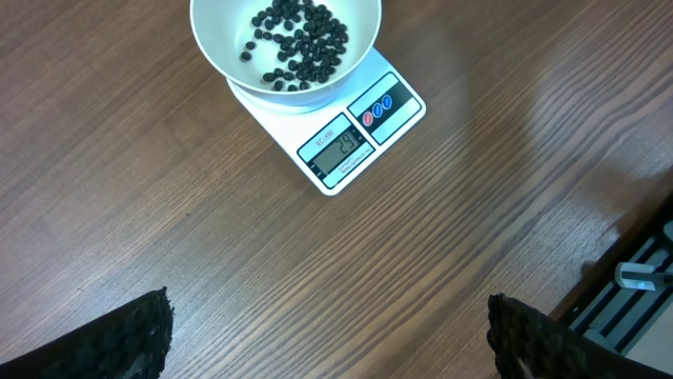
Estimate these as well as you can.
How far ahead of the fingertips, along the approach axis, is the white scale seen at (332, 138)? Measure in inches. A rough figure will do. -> 11
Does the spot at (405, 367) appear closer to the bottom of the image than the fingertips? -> yes
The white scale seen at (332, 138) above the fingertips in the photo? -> yes
